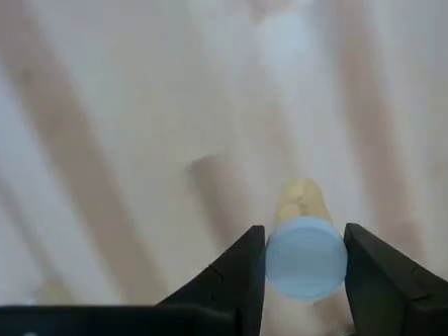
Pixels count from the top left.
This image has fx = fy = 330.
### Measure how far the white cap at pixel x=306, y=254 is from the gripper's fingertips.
1.4 cm

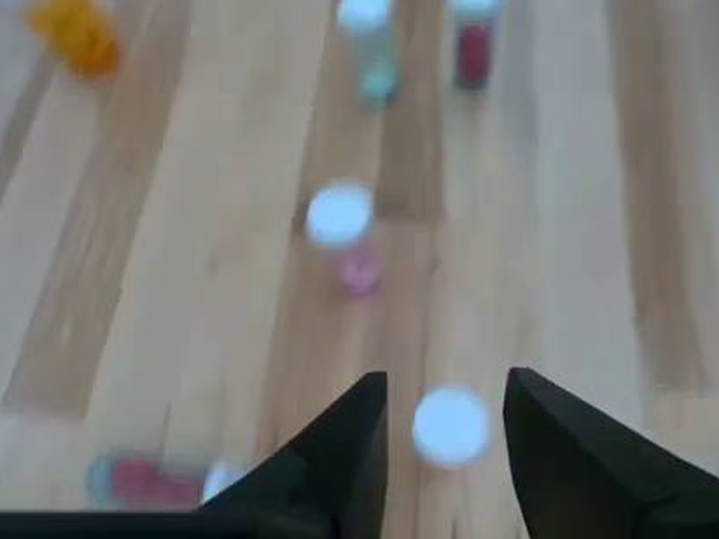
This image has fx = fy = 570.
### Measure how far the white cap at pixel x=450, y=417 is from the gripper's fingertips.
9.3 cm

